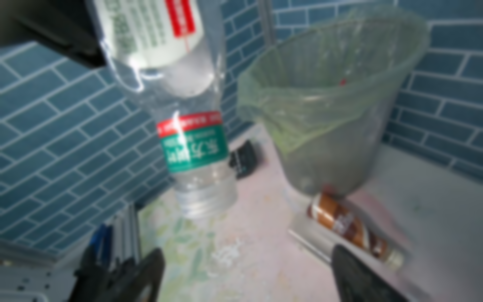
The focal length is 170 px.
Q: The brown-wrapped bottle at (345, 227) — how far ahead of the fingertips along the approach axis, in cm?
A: 16.8 cm
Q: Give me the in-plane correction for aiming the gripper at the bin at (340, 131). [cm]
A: right by 14.4 cm, up by 0.6 cm
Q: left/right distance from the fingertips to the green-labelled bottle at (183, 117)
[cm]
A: left by 3.2 cm
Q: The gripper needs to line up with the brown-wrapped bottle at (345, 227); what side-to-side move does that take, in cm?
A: right by 19.0 cm
